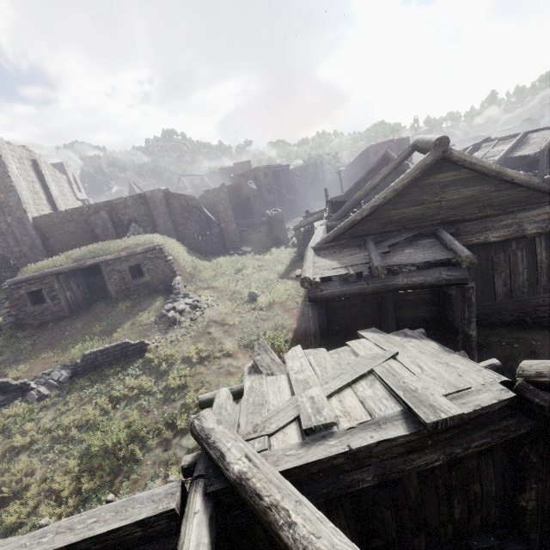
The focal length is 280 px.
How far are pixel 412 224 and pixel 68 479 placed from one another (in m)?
13.1

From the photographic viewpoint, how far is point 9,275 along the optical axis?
81.0 ft

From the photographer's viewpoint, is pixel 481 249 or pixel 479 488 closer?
pixel 479 488

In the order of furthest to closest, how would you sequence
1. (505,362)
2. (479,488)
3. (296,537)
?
(505,362) → (479,488) → (296,537)

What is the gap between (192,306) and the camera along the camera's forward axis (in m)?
14.2

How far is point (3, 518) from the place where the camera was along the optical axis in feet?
23.1

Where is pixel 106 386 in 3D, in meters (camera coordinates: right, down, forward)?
(-6.69, 4.43, 10.95)

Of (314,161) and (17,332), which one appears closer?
(17,332)

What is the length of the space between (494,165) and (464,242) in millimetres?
2438

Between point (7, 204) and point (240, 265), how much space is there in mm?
17920

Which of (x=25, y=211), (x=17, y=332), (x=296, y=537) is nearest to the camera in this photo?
(x=296, y=537)

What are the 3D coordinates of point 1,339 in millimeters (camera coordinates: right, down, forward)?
(-14634, 3423, 14703)

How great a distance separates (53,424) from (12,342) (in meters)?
8.23

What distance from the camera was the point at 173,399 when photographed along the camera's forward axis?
32.3 feet

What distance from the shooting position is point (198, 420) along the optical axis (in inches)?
164

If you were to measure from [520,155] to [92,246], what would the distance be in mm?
31355

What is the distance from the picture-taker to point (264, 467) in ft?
10.5

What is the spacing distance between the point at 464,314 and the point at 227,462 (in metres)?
7.58

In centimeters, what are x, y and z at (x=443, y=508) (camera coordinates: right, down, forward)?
(266, 369, 435)

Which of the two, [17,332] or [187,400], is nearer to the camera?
[187,400]

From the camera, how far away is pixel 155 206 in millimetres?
23391

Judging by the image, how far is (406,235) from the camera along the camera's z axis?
932 centimetres

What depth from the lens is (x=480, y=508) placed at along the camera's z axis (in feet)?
14.6
